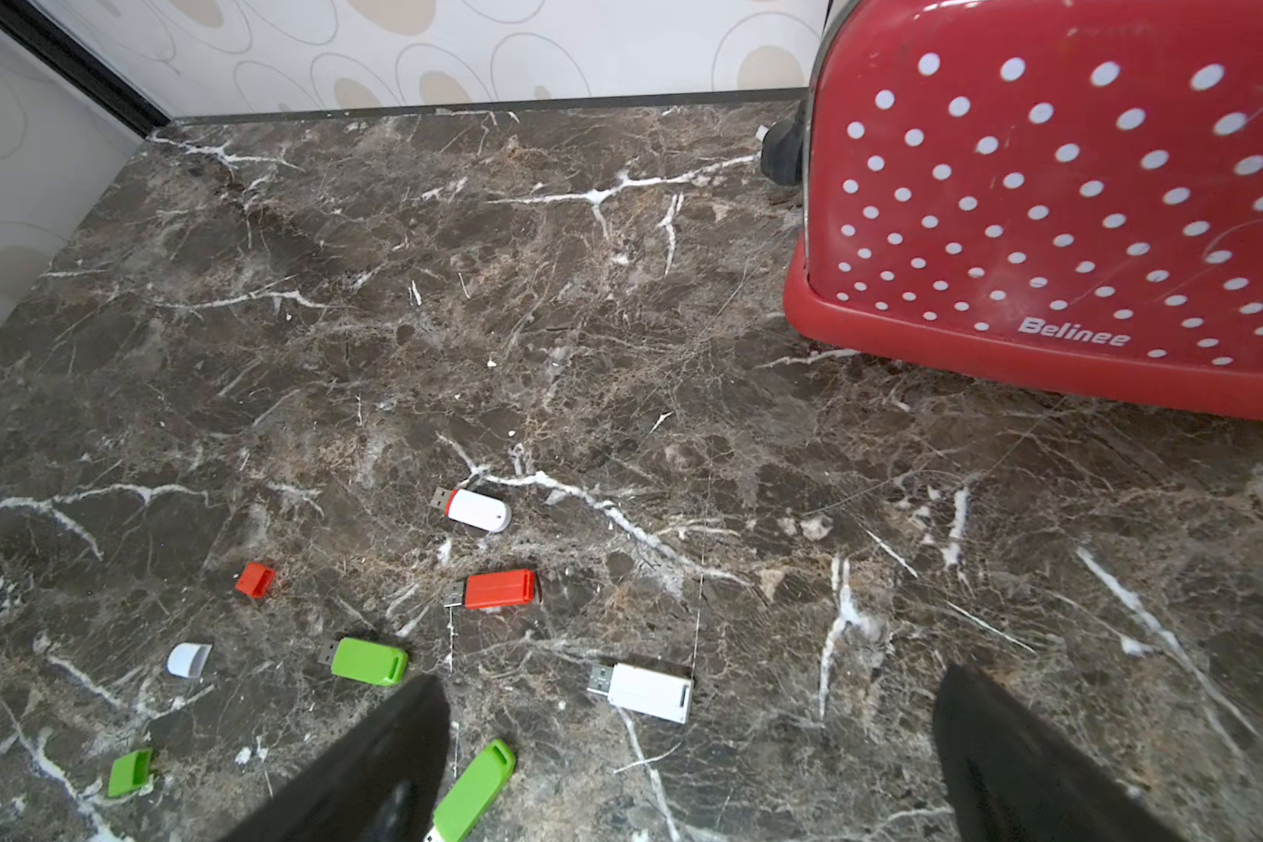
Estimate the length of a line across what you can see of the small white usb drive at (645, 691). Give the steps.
Physical size: about 5.4 cm
Edge pixels: (589, 678), (689, 702)
Apparent size = sqrt((689 - 589)^2 + (702 - 678)^2) = 103 px
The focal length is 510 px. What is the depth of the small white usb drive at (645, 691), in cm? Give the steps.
Distance from the camera = focal length * physical size / apparent size = 510 * 5.4 / 103 = 26.7 cm
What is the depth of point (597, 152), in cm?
42.4
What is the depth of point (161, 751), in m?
0.301
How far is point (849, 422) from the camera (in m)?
0.293
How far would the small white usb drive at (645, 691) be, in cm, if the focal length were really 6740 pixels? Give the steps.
Distance from the camera = focal length * physical size / apparent size = 6740 * 5.4 / 103 = 353.4 cm
